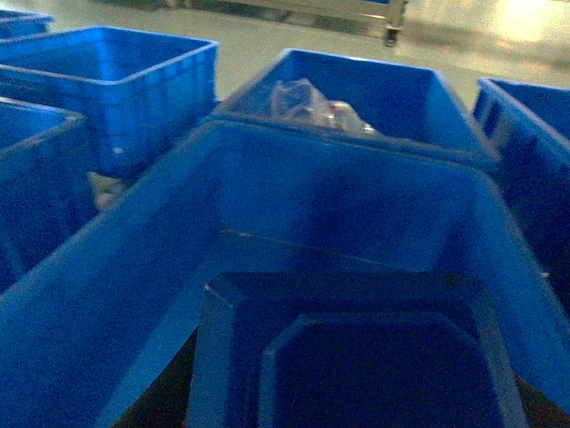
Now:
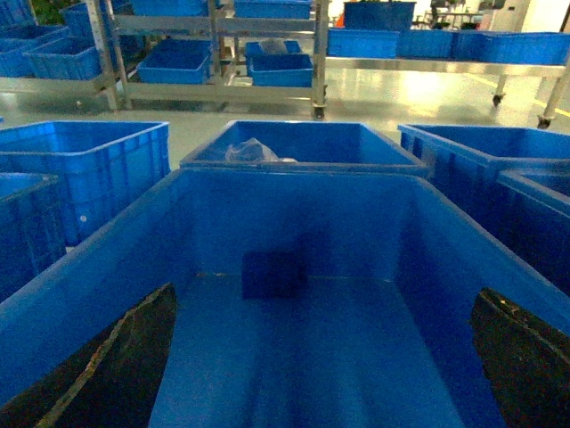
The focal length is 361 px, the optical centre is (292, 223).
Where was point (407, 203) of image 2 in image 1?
[462, 200]
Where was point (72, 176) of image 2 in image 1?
[107, 106]
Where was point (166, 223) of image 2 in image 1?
[188, 187]
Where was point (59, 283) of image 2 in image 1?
[48, 287]
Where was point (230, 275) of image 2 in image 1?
[255, 237]
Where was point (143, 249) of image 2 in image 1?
[158, 221]
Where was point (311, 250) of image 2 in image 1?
[343, 228]
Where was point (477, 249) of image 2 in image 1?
[530, 303]
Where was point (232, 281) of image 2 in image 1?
[255, 245]
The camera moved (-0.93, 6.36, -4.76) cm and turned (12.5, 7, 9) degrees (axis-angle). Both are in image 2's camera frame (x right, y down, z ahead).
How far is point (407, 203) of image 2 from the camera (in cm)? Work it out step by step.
Match in image 1: (462, 200)
Lens distortion: small
Without the rotation = (462, 200) rotated by (-12.5, -7, -9) degrees = (412, 256)
Disparity in y = 256 - 203 = 53 px
Pixels from centre = 256 - 223 = 33 px
Depth = (focal length * move down - pixels from centre * move ahead) / disparity = (361 * 6.36 - 33 * (-4.76)) / 53 = (2295.96 - (-157.08)) / 53 = 2453.04 / 53 = 46.3 cm
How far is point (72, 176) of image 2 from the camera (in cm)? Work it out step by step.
Match in image 1: (107, 106)
Lens distortion: small
Without the rotation = (107, 106) rotated by (-12.5, -7, -9) degrees = (45, 217)
Disparity in y = 217 - 176 = 41 px
Pixels from centre = 217 - 223 = -6 px
Depth = (focal length * move down - pixels from centre * move ahead) / disparity = (361 * 6.36 - (-6) * (-4.76)) / 41 = (2295.96 - 28.56) / 41 = 2267.4 / 41 = 55.3 cm
